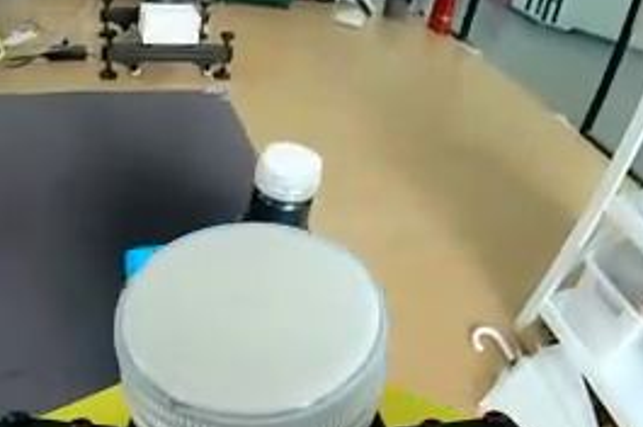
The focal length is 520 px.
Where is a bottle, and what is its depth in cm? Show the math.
Location: (289, 173)
Edges: (256, 178), (317, 193)
Apparent size = sqrt((317 - 256)^2 + (193 - 178)^2) = 63 px
Physical size: about 3.8 cm
Depth = focal length * physical size / apparent size = 520 * 3.8 / 63 = 31.4 cm
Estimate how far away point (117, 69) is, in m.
2.52
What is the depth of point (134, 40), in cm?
250.2
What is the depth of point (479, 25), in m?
3.94
